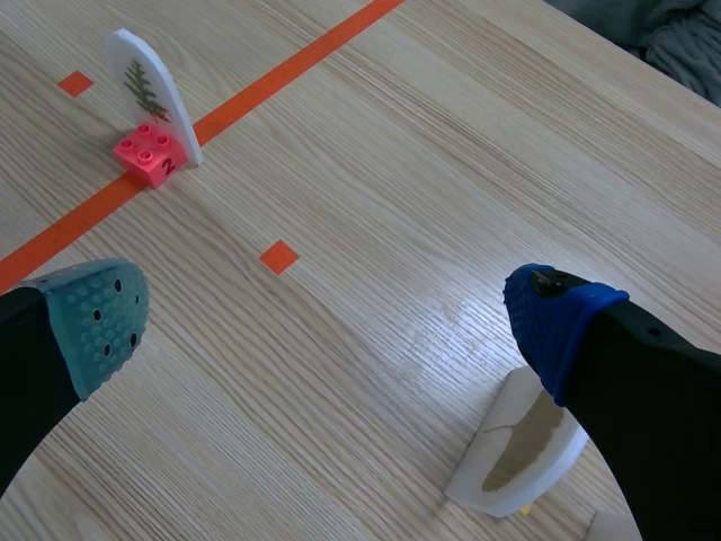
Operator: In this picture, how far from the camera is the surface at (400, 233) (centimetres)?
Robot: 32.1 centimetres
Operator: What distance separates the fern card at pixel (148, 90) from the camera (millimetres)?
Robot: 268 millimetres
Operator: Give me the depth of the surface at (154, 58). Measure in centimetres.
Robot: 24.4 centimetres
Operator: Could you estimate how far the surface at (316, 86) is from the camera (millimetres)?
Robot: 367 millimetres
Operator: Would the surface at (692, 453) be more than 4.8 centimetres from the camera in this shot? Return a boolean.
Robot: True
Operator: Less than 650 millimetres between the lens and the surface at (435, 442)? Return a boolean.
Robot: True
